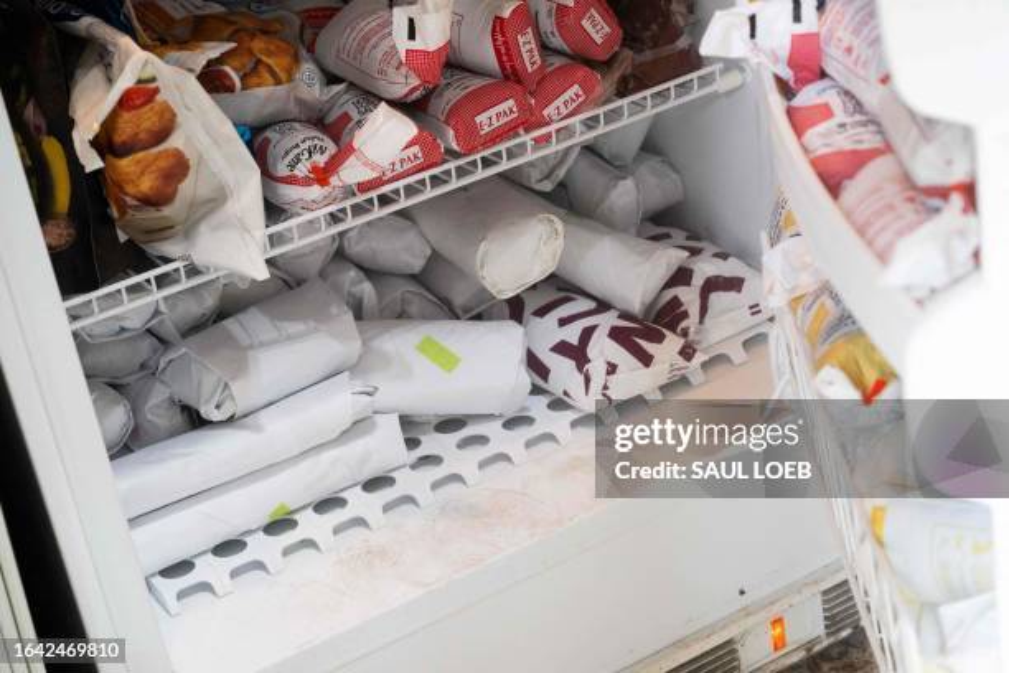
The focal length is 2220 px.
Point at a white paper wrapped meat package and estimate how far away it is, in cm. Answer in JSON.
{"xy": [266, 494], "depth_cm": 192.4}
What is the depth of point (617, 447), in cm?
198.9
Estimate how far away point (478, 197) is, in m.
2.100
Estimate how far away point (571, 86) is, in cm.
192.8
